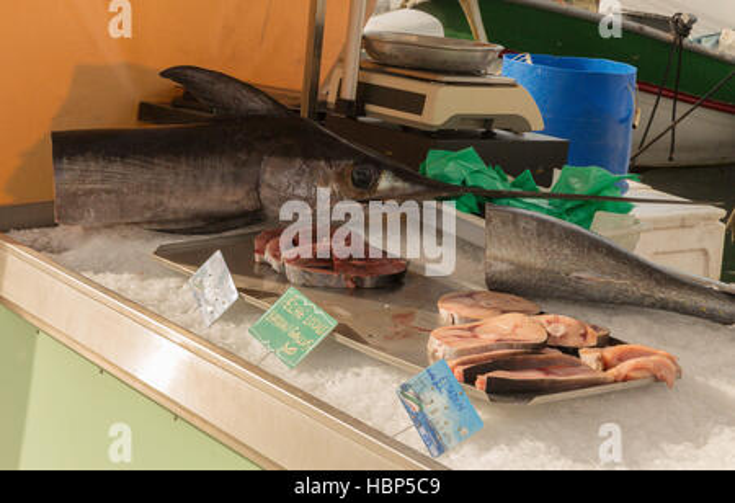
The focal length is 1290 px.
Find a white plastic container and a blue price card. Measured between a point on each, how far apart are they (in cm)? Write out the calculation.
White plastic container: at (670, 234), depth ≈ 285.1 cm
Blue price card: at (440, 409), depth ≈ 173.8 cm
Gap in the image plane ≈ 62.3 cm
Depth gap = 285.1 - 173.8 = 111.3 cm
Distance = √(gap in the image plane² + depth gap²) = √(62.3² + 111.3²) = 127.5 cm
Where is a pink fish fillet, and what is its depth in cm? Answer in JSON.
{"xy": [487, 337], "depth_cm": 188.3}
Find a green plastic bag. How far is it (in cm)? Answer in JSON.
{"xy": [525, 182], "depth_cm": 250.9}
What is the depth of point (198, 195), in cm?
236.4
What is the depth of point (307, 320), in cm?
193.9
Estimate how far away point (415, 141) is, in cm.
263.2
